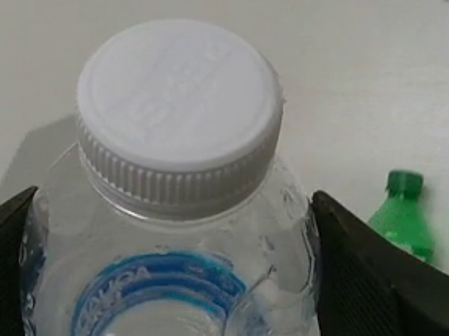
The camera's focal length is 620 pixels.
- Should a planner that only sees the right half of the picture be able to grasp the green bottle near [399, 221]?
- yes
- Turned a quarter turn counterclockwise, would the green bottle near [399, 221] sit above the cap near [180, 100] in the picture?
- yes
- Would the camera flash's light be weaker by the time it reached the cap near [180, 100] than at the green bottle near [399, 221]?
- no
